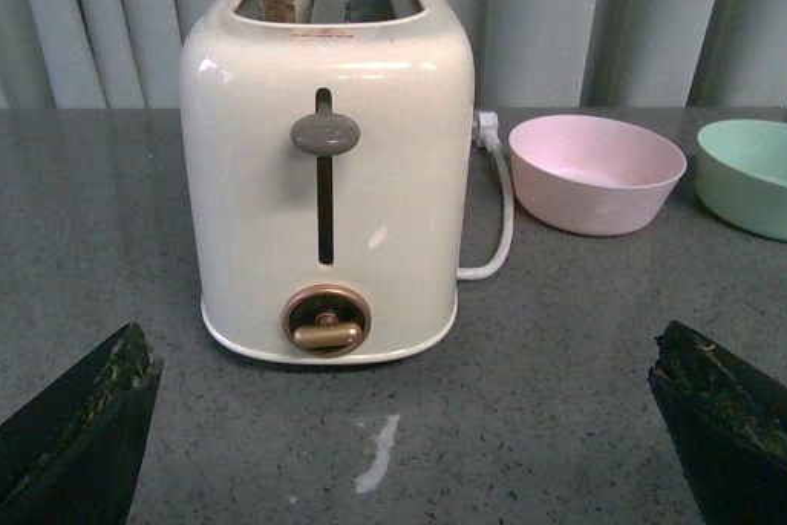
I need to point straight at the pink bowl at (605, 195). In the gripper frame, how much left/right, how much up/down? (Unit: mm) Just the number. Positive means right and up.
[159, -117]
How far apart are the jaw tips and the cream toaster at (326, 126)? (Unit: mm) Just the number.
116
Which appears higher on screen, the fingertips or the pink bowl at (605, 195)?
the pink bowl at (605, 195)
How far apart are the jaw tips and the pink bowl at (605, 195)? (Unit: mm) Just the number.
322
